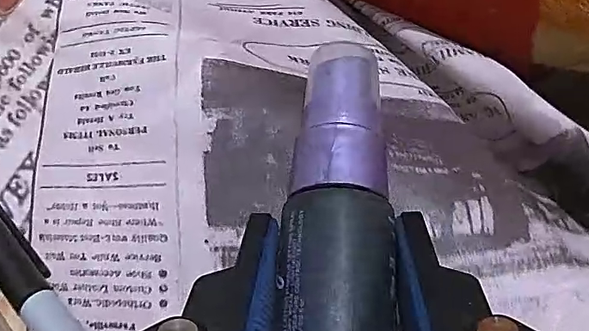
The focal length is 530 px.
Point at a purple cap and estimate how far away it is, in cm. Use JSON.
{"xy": [340, 143], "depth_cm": 12.1}
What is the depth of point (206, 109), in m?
0.16
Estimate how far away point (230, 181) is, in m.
0.14
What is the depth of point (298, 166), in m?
0.12
